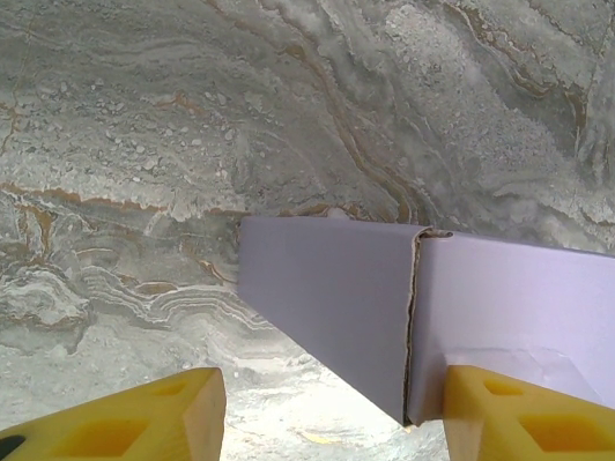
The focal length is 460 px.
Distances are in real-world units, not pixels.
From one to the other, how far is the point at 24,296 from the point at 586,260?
0.202 meters

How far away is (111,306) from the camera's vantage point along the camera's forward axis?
0.658 feet

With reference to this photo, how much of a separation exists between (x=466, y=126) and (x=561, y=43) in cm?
10.2

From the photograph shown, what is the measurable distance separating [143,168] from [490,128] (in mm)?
202

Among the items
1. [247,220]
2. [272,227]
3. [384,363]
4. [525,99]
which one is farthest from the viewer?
[525,99]

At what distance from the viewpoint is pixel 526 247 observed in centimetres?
9.9

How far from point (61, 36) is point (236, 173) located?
0.091 m

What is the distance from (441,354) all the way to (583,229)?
277 mm

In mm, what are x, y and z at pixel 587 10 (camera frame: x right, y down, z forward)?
(195, -153, 303)

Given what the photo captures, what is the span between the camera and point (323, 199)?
235 millimetres

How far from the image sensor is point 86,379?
7.81 inches

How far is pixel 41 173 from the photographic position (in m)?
0.188

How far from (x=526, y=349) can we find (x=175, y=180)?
6.34 inches

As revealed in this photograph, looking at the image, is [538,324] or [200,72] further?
[200,72]

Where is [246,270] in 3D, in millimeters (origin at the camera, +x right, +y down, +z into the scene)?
(-27, 18, 206)

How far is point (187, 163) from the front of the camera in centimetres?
21.0

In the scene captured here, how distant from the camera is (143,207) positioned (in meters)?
0.204

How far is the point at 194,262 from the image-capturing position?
0.699 ft

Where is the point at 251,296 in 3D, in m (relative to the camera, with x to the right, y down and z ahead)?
(-0.024, 0.028, 0.196)

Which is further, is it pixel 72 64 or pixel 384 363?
pixel 72 64

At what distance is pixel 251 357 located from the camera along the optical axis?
225 millimetres

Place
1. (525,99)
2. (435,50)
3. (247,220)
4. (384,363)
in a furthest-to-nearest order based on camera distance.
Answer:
(525,99)
(435,50)
(247,220)
(384,363)

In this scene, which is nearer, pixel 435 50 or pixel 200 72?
pixel 200 72
